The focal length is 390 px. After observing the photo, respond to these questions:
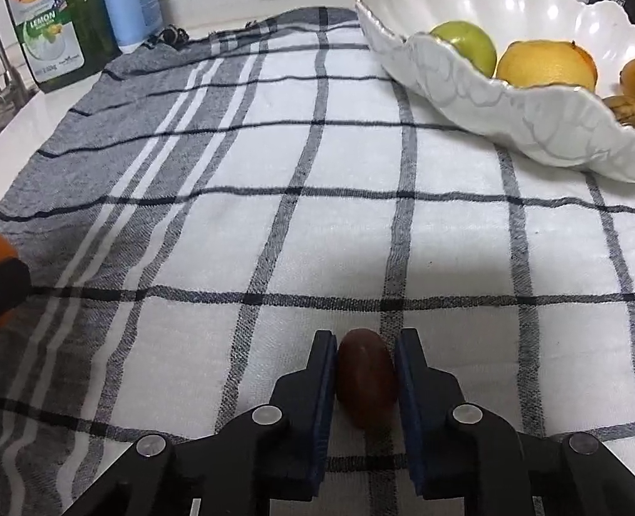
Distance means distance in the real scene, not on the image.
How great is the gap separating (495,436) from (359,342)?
0.194 ft

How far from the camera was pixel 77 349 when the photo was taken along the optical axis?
14.4cm

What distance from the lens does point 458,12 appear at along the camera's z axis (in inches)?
10.86

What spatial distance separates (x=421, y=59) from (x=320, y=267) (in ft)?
0.34

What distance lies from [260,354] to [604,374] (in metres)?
0.13

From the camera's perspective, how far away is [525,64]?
0.547 ft

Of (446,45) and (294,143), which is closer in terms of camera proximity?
(446,45)

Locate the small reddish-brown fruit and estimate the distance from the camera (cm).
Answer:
(367,386), 10.6 cm

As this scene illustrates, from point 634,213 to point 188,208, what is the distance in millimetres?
240

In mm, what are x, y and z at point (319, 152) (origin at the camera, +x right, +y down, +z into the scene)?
(1, -58, 207)

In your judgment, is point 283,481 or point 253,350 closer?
point 283,481

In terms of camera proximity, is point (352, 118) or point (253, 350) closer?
point (253, 350)

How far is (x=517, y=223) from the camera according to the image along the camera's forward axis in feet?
0.54

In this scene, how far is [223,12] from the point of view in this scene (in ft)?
1.24

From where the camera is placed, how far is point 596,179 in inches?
6.98

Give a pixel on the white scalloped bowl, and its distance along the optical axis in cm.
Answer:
[547, 123], 13.1 cm

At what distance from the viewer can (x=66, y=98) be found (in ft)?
1.07

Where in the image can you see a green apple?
(464, 47)

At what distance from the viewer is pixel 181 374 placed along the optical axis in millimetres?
135

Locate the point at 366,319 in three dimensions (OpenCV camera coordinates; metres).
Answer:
(0.018, 0.023, 0.143)
